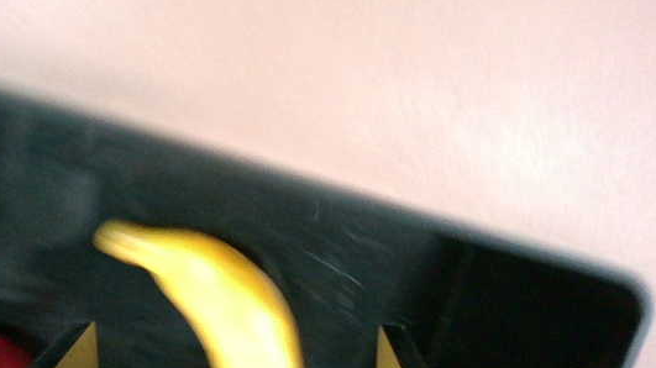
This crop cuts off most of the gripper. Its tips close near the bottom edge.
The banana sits 6 cm from the gripper's fingertips.
